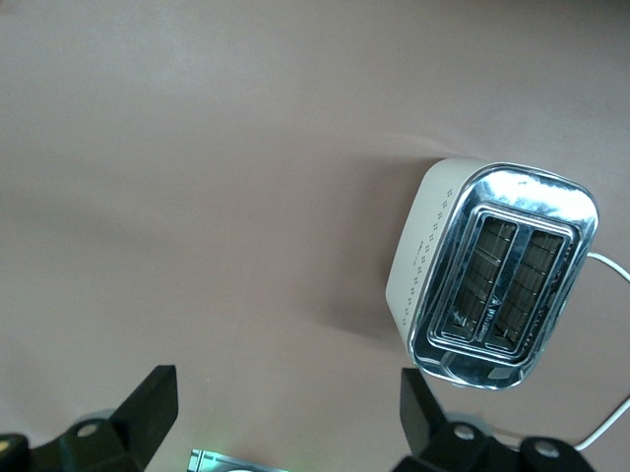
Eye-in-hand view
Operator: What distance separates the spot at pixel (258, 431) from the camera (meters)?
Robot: 0.647 meters
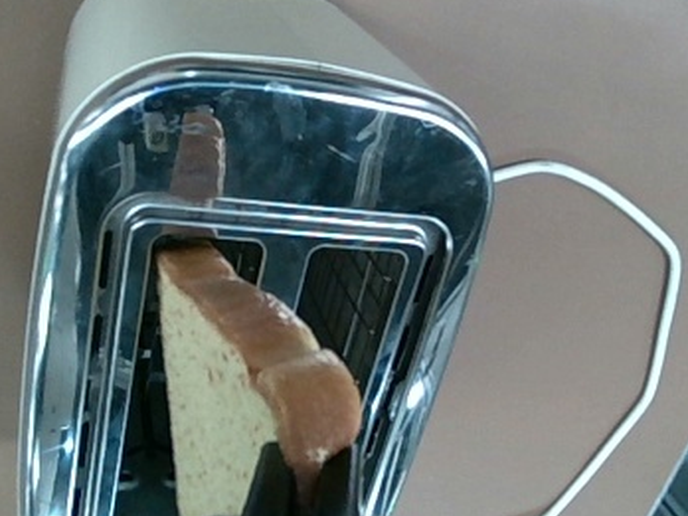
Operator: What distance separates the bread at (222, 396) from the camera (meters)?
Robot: 0.184 meters
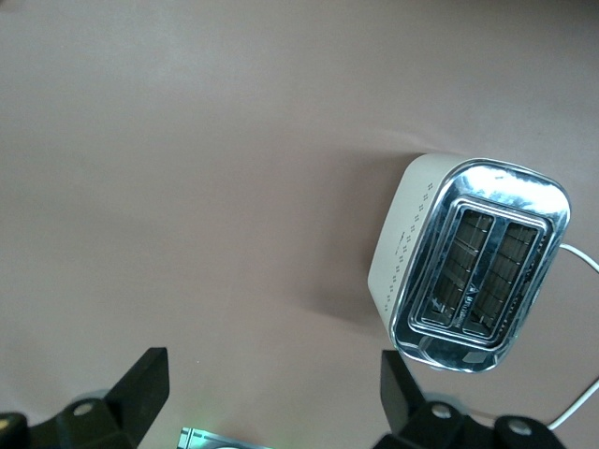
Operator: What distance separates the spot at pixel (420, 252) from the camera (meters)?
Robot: 0.396 meters
